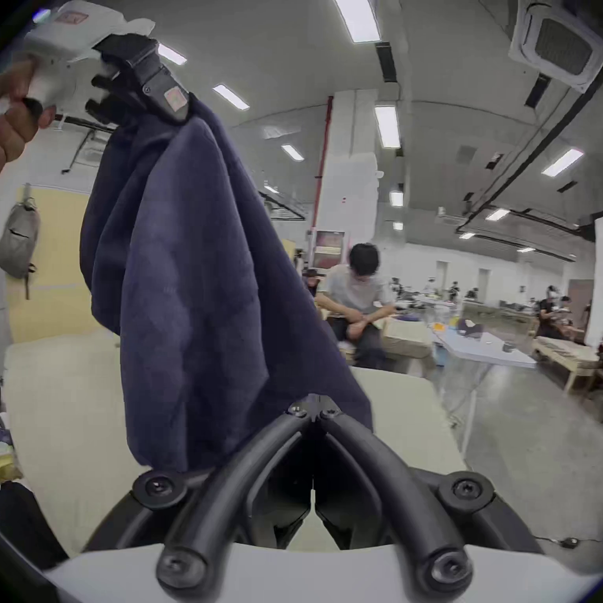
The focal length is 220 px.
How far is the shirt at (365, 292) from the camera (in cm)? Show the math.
Actual span ≈ 51.4 cm
Edges: (326, 275), (390, 303)
Apparent span = √((390 − 326)² + (303 − 275)²) = 70 px
Depth = focal length × actual span / apparent span = 220 × 51.4 / 70 = 161.5 cm
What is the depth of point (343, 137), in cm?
385.0
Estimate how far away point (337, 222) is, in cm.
410.6
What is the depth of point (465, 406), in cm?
162.4
